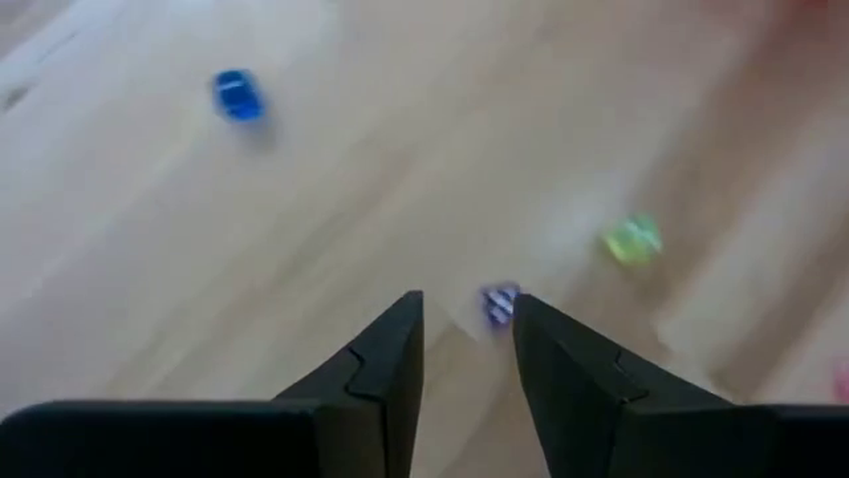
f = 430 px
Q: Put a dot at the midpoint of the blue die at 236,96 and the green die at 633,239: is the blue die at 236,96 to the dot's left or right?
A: Left
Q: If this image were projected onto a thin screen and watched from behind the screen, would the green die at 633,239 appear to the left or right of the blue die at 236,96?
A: Left
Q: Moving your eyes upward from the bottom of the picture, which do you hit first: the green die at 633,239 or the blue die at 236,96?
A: The green die
